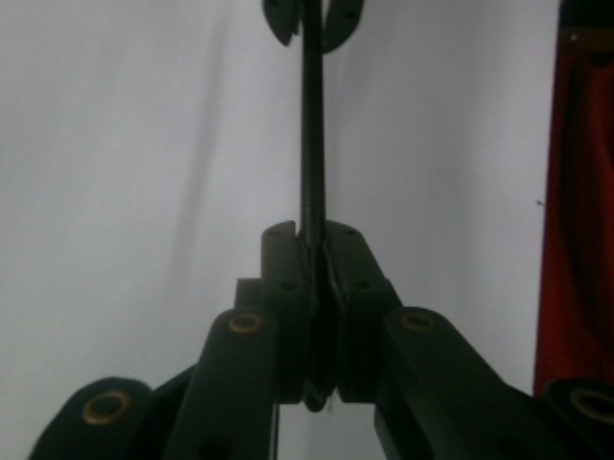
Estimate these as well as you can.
Would you say the surface at <588, 125> lies more than 0.4m from where the camera is?
(a) No (b) Yes
-> a
Need the farther of the surface at <330, 257> and the surface at <256, 43> from the camera.
(a) the surface at <330, 257> (b) the surface at <256, 43>
-> b
Compare the depth of the surface at <352, 52> and the surface at <83, 150>. Which is farther?
(a) the surface at <83, 150> (b) the surface at <352, 52>
-> b
If you stretched a string from the surface at <225, 171> straight to the surface at <248, 144>, how long would it be?
-> 0.015m.
